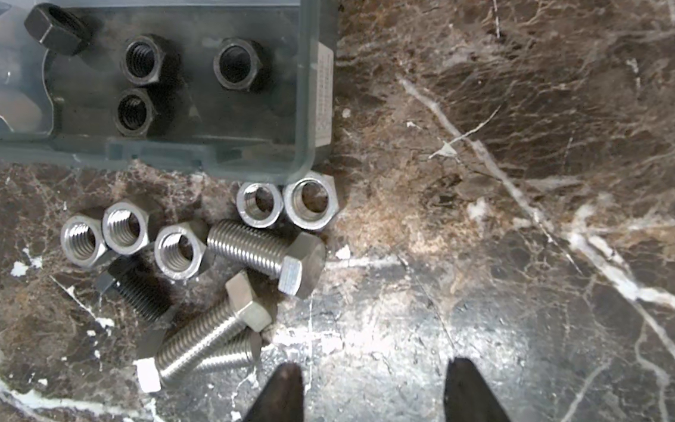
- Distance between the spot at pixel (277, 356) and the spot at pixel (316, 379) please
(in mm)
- 21 millimeters
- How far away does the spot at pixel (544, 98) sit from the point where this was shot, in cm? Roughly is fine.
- 15 centimeters
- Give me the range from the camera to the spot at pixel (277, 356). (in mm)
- 204 millimeters
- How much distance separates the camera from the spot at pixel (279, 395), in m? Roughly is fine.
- 0.09 meters
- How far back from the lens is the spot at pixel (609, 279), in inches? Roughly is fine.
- 6 inches
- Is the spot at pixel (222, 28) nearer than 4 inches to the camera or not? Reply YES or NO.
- NO
